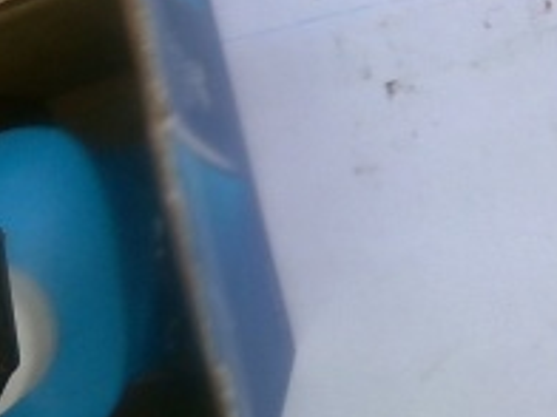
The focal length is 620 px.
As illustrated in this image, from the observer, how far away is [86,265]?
0.156 meters

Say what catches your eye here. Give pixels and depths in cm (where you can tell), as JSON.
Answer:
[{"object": "blue box", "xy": [208, 188]}, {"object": "blue ball", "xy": [58, 256], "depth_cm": 15.2}]

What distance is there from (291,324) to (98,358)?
16.8cm

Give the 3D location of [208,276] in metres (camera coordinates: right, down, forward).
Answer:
(-0.017, 0.017, 0.149)

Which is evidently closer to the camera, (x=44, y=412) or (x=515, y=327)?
(x=44, y=412)

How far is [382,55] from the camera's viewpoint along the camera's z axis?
30.2 cm

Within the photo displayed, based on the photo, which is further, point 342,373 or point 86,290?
point 342,373

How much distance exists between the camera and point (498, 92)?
30.0 cm

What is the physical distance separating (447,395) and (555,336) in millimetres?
59

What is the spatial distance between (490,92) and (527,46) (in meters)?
0.026

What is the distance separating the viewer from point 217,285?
0.156 metres

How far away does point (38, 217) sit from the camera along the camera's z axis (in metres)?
0.151

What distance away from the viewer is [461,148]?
0.304m

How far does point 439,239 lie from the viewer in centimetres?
30.8

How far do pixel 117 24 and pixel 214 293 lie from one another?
110mm

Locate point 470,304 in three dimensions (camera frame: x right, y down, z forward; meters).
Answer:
(0.093, 0.048, 0.310)

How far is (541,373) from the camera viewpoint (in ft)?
1.021

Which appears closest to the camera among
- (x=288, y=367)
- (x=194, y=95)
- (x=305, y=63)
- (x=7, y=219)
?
(x=7, y=219)
